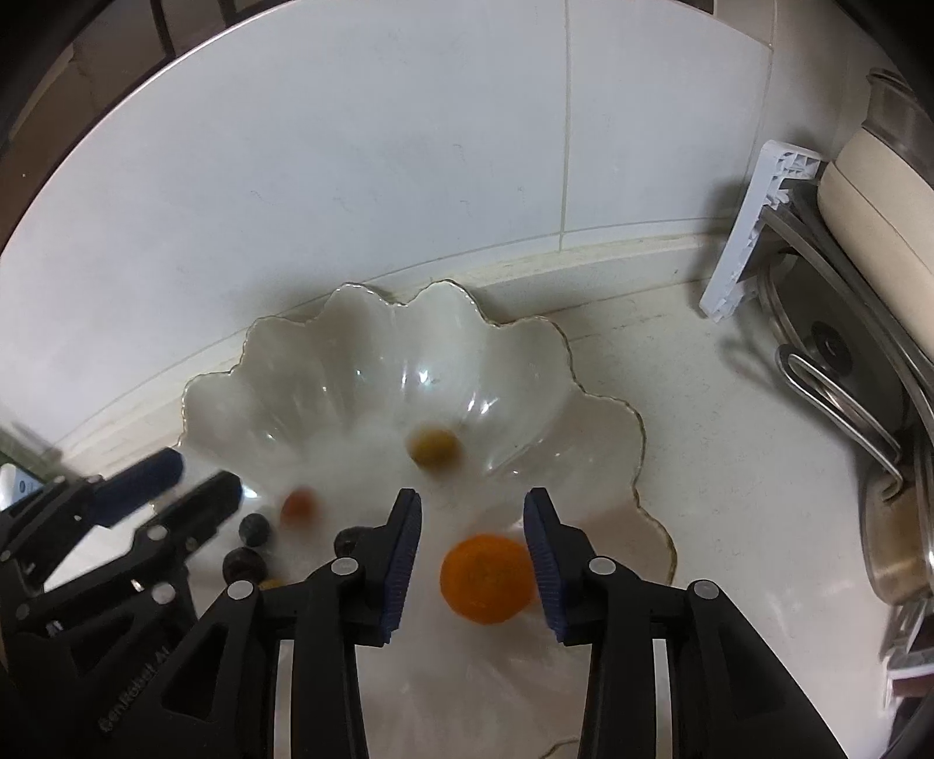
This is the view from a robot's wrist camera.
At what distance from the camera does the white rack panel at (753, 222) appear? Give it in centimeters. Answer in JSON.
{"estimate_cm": 15.5}
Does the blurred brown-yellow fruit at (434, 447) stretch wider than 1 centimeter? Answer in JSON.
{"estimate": true}
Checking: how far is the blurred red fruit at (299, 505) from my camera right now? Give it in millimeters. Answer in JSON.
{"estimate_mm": 203}
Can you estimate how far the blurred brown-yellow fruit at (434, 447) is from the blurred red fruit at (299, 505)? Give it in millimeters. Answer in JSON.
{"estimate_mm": 95}
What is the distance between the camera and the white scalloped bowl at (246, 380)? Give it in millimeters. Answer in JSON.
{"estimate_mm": 201}
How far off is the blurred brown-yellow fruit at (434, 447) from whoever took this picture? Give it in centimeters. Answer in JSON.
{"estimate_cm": 21.3}
